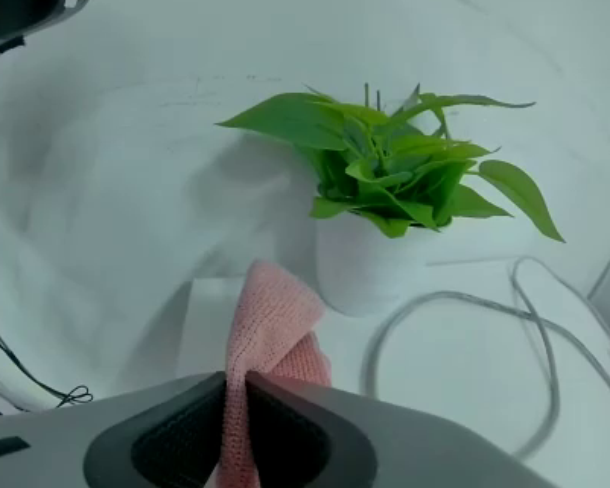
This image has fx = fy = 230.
What's the front-to-back distance from the surface at column 175, row 104 to the surface at column 228, row 233, relative to the camera? (in cm)
Answer: 7.0 cm
What's the front-to-back distance from the surface at column 397, row 148 to the surface at column 41, row 307, relative to the camera? (in cm)
Answer: 4.8 cm
What's the front-to-back distance from the surface at column 355, row 280 to the surface at column 277, row 181, relative to the camera? (in cm)
Answer: 3.1 cm
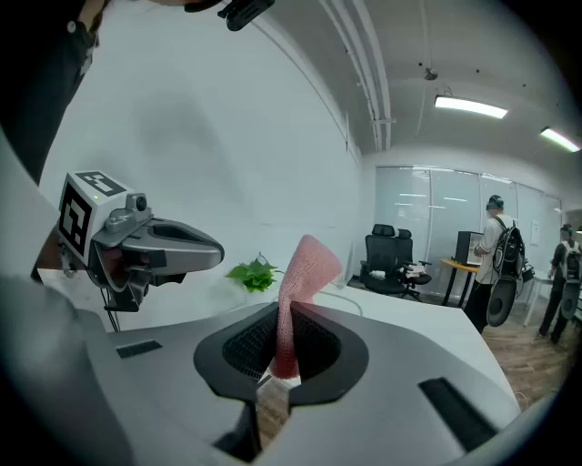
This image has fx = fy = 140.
What's the front-to-back distance from the surface at column 304, row 233 to the surface at column 355, row 287, relative to the camera? (in cm)
Answer: 147.2 cm
What's the front-to-back distance from the surface at column 247, row 268 to the surface at column 352, row 197, relative to the camera? (in cm)
Answer: 145.1 cm
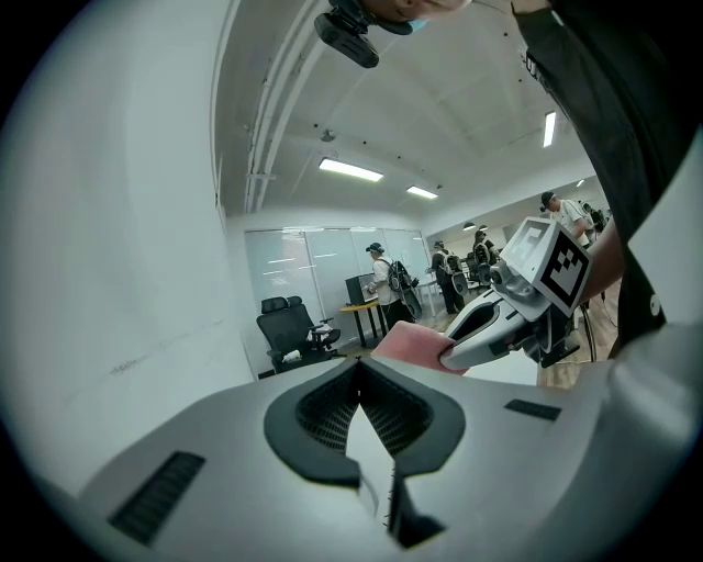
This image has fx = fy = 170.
What's the front-to-back distance from the surface at column 238, row 322 to the surface at column 311, row 165, relative to the camera? (in cm)
Answer: 60.2 cm
What's the front-to-back distance from the cloth located at column 413, row 343 to the surface at column 321, row 153, relative to the camera? (in cm)
Answer: 222.6 cm
